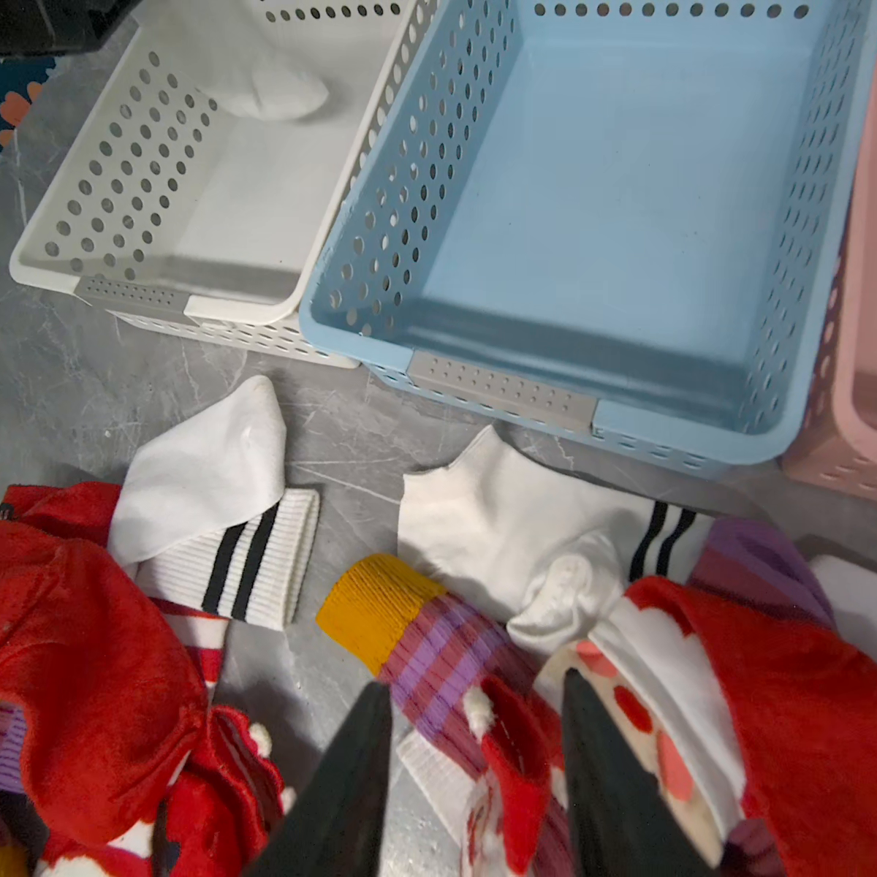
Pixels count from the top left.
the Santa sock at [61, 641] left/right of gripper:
left
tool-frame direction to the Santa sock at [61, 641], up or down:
down
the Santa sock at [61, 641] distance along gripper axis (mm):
105
